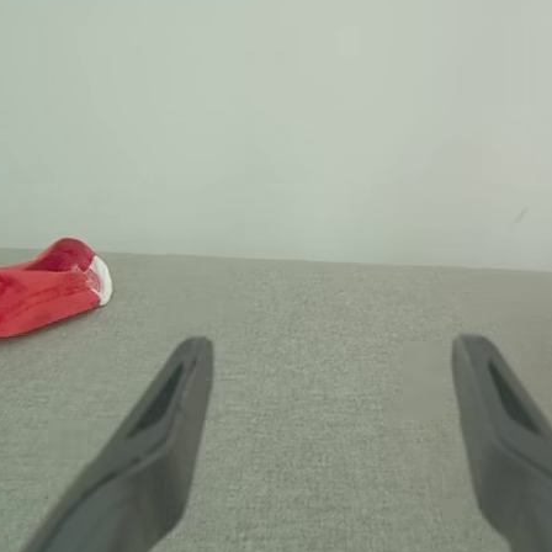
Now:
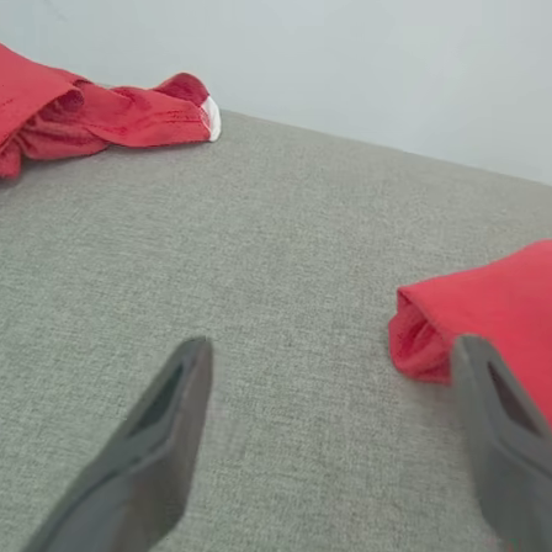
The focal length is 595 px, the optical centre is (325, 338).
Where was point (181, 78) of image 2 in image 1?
[62, 243]
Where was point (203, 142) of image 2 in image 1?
[92, 309]
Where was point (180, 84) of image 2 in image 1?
[62, 250]
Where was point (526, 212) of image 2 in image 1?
[440, 318]
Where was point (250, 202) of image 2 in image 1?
[142, 378]
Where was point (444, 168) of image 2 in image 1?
[351, 281]
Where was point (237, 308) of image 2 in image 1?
hidden
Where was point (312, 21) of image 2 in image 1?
[201, 145]
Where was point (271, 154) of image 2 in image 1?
[167, 307]
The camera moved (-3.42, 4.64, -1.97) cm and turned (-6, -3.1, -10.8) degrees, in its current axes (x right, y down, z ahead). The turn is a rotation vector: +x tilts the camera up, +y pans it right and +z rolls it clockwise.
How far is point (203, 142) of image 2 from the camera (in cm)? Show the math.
Match in image 1: (92, 309)
Lens distortion: small
Corrected for the turn = (92, 309) rotated by (6, 3.1, 10.8) degrees = (140, 207)
Parallax in y = 207 - 142 = 65 px
Pixels from centre = 207 - 338 = -131 px
Depth = (focal length * move down - pixels from centre * move ahead) / parallax = (595 * 4.64 - (-131) * (-1.97)) / 65 = (2760.8 - 258.07) / 65 = 2502.73 / 65 = 38.5 cm
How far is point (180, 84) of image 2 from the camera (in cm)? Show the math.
Match in image 1: (62, 250)
Lens distortion: small
Corrected for the turn = (62, 250) rotated by (6, 3.1, 10.8) degrees = (120, 143)
Parallax in x = 120 - 180 = -60 px
Pixels from centre = 120 - 325 = -205 px
Depth = (focal length * move right - pixels from centre * move ahead) / parallax = (595 * (-3.42) - (-205) * (-1.97)) / (-60) = (-2034.9 - 403.85) / (-60) = -2438.75 / (-60) = 40.6 cm
